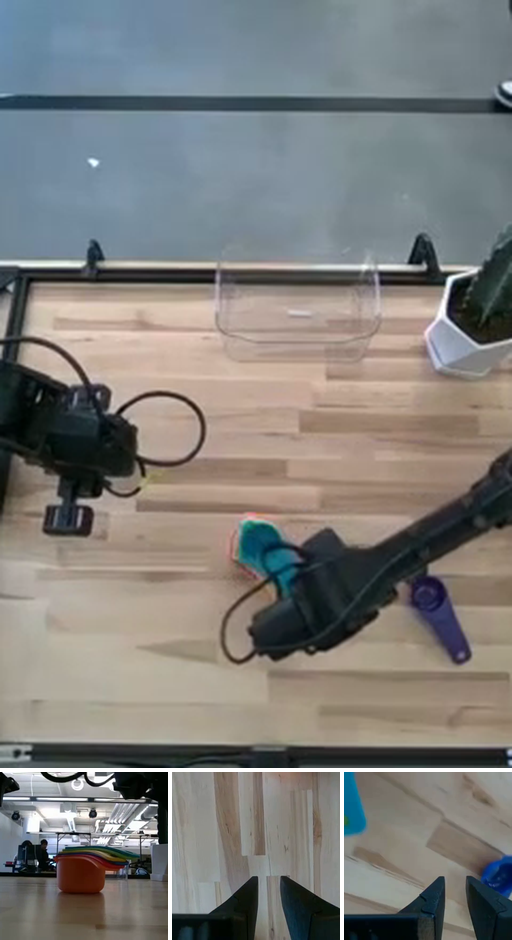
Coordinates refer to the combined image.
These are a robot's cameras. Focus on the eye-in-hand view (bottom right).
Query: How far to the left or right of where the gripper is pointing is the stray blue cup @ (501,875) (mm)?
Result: 71mm right
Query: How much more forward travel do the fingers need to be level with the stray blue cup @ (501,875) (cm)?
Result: 10cm
